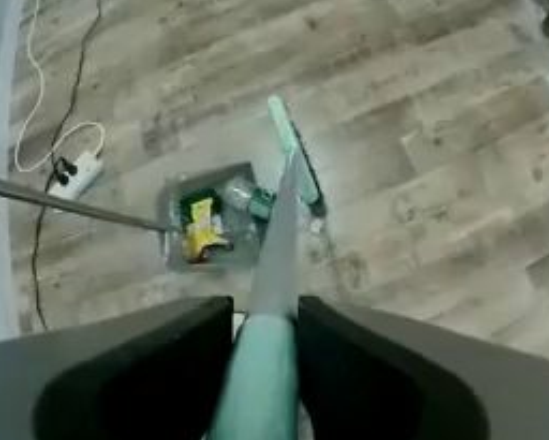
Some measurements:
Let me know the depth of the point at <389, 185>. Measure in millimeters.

779mm

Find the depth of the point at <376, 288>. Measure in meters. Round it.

0.76m

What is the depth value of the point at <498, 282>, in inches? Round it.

28in

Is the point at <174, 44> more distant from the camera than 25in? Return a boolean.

true

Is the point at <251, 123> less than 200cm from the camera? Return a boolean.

true

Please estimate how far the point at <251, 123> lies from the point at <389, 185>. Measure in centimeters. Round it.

40cm

